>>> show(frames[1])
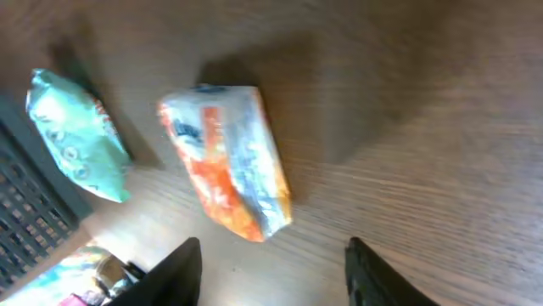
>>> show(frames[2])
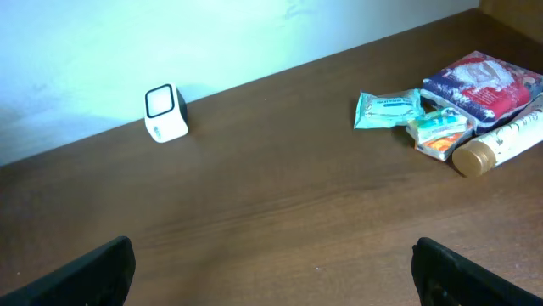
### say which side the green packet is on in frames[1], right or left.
Left.

